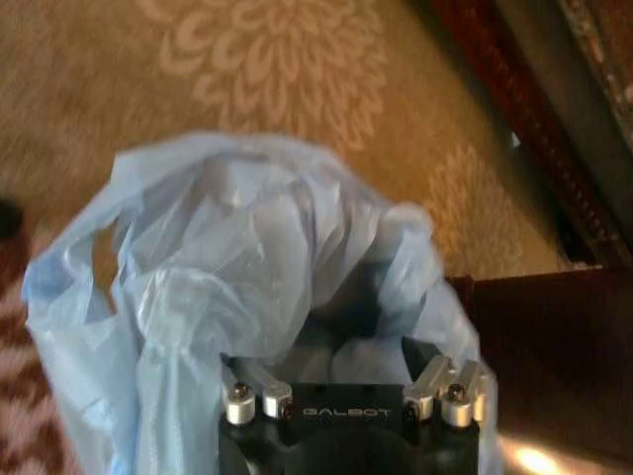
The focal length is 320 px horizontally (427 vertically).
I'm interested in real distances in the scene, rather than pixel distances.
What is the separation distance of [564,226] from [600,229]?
13.1 cm

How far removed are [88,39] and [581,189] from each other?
103.2cm

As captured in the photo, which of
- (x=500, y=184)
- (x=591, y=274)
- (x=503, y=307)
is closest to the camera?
(x=591, y=274)

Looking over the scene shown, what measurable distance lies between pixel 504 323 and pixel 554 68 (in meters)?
0.40

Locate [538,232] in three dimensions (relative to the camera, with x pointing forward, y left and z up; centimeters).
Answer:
(94.7, -64.2, 1.8)

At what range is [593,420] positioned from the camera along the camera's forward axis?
1.398ft

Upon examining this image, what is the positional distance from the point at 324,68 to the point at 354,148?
112 millimetres

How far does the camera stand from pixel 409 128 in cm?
65.6

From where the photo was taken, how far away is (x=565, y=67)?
24.44 inches

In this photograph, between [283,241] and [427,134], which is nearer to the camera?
[283,241]

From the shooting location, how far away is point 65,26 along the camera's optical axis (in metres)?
0.34

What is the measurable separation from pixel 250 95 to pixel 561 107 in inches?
25.92

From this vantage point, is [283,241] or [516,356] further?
[516,356]

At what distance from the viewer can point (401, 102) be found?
25.49 inches

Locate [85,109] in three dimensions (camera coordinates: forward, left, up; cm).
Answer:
(34.0, 25.1, 10.4)

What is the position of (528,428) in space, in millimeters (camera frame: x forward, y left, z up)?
(479, -310, -212)

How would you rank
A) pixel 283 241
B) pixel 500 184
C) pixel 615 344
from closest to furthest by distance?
pixel 283 241 → pixel 615 344 → pixel 500 184

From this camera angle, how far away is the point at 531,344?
0.49m

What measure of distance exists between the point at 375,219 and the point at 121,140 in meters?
0.31

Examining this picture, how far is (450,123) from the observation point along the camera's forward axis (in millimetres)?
739

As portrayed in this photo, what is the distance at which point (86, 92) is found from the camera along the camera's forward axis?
0.34m

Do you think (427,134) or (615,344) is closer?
(615,344)

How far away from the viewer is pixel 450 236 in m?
0.69
